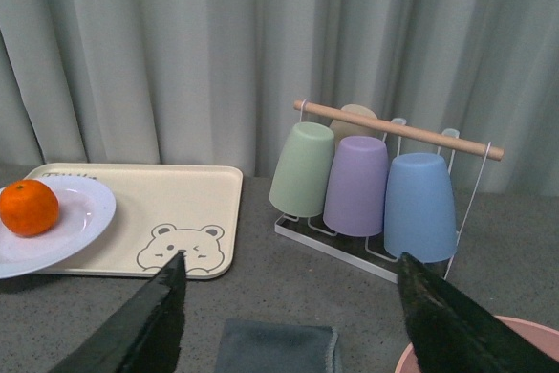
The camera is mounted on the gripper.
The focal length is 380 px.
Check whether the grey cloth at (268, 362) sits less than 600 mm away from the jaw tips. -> Yep.
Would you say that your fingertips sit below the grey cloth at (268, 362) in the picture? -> Nope.
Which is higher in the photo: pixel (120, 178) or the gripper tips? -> In the photo, pixel (120, 178) appears higher than the gripper tips.
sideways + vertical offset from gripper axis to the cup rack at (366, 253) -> Shift 137 mm to the right and 263 mm down.
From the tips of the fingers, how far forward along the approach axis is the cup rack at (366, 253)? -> 301 mm in the pointing direction.
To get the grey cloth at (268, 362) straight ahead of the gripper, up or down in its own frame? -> Shift down.
